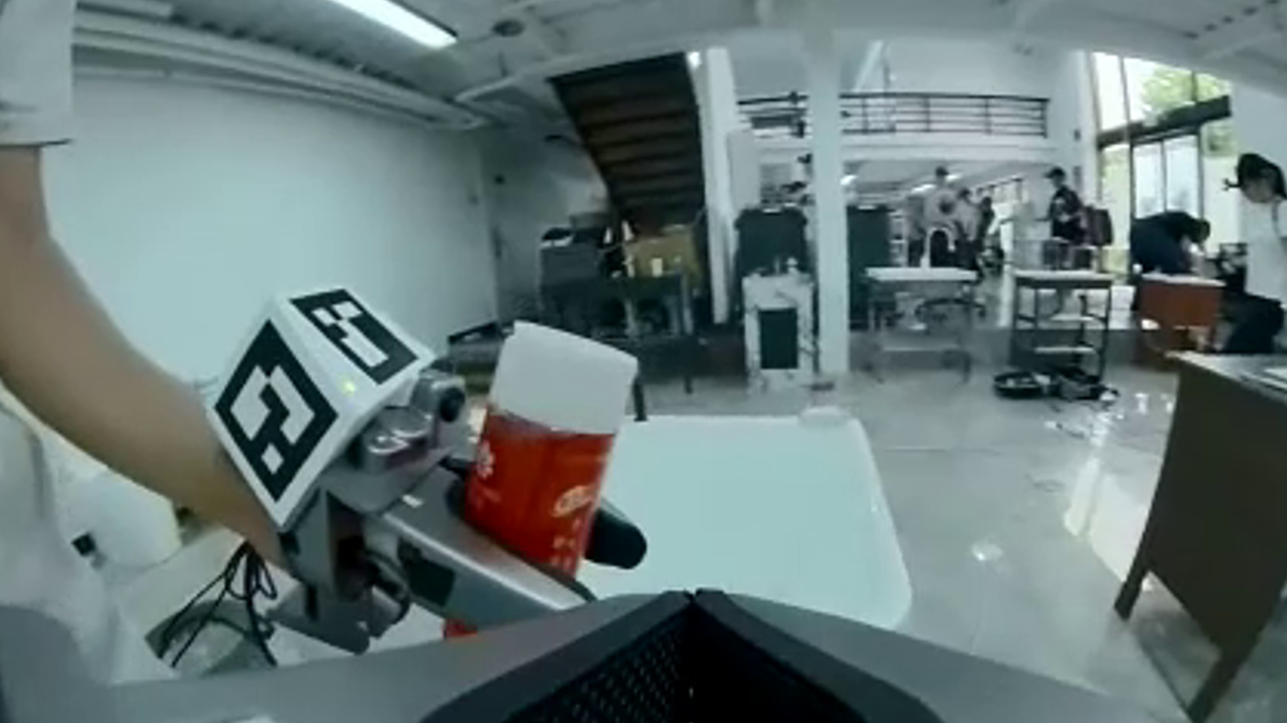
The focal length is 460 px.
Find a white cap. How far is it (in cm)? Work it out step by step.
Location: (558, 383)
Opposite edges: (501, 364), (625, 399)
Size in the image = √((625 - 501)² + (399 - 364)²) = 129 px
Physical size ≈ 4.9 cm
Distance = focal length · physical size / size in the image = 460 · 4.9 / 129 = 17.5 cm
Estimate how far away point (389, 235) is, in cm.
346.8
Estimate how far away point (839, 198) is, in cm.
305.9
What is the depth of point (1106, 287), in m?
2.760
